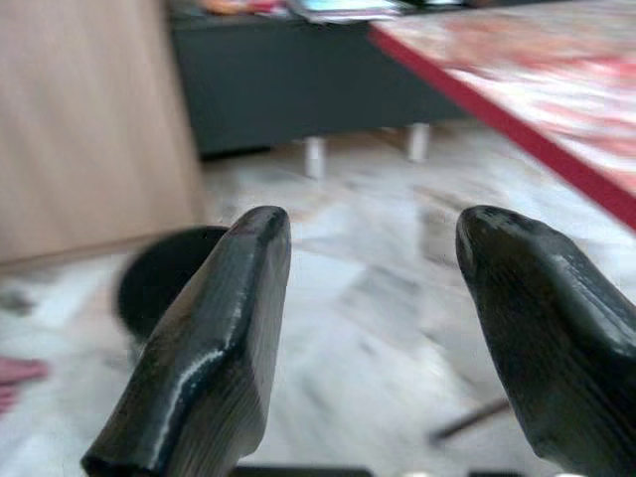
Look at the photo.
* **farther-by point column 354, row 397 vs point column 245, row 295:** 30.7 inches
* **point column 151, row 52 depth:** 31.5 inches
* **lens-to-point column 593, row 189 distance:** 9.3 inches
* **estimated depth of point column 21, row 407:** 32.0 inches
